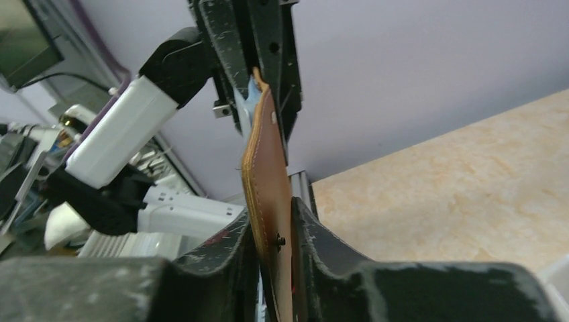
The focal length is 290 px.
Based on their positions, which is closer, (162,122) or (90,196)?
(162,122)

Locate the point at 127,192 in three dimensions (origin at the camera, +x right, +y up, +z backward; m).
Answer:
(-0.216, -0.041, -0.398)

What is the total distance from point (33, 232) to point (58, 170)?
3.406 metres

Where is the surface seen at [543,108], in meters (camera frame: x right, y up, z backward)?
(0.561, 0.118, -0.620)

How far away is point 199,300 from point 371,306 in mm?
27

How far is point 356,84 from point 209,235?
18.35 inches

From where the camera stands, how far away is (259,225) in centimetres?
9.6

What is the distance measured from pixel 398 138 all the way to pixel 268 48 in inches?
24.90

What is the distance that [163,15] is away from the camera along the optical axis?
0.565 m

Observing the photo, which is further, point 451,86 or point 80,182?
point 451,86

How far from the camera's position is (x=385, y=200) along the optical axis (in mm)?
609

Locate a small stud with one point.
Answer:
(280, 239)

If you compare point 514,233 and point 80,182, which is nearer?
point 80,182

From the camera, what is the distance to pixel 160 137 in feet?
2.314

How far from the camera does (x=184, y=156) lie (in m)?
0.752

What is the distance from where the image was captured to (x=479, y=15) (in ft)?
1.954

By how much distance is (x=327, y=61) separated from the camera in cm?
64.4

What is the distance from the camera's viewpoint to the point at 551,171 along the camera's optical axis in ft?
1.654
